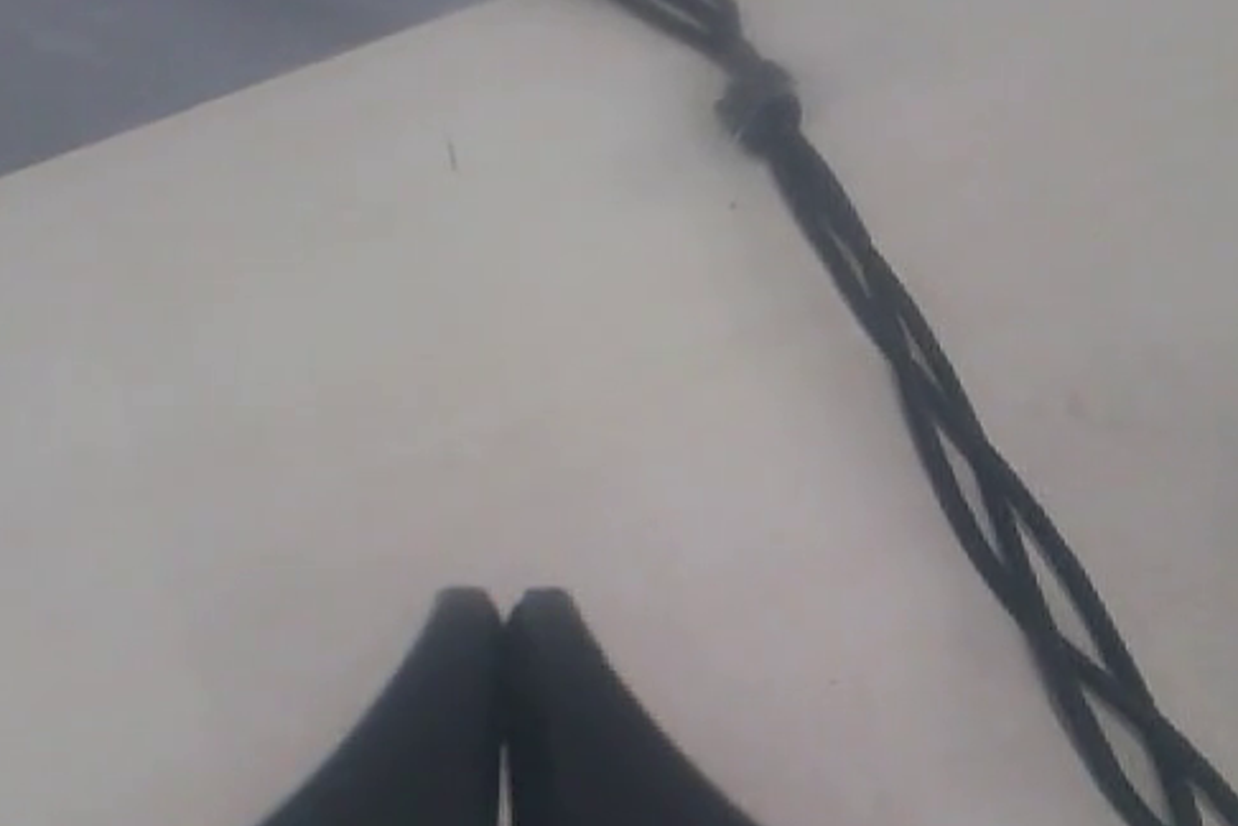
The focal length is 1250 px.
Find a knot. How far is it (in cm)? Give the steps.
Location: (760, 105)
Edge pixels: (727, 127), (784, 69)
Span in pixels = sqrt((784 - 727)^2 + (127 - 69)^2) = 81 px
Physical span ≈ 3.4 cm
Distance from the camera = focal length * physical span / span in pixels = 1250 * 3.4 / 81 = 52.5 cm
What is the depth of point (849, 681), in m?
0.376
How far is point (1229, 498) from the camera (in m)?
0.387
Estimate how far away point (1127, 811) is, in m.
0.341
